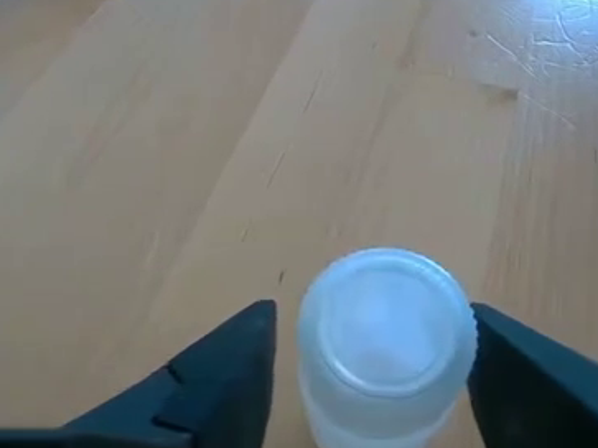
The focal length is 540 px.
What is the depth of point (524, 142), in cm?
19.4
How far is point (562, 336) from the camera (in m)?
0.155
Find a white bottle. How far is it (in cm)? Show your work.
Location: (387, 331)
Edge pixels: (300, 362), (471, 362)
Span in pixels = 471 - 300 = 171 px
Actual span ≈ 2.9 cm
Distance from the camera = focal length * actual span / span in pixels = 540 * 2.9 / 171 = 9.2 cm
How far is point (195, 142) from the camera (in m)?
0.197
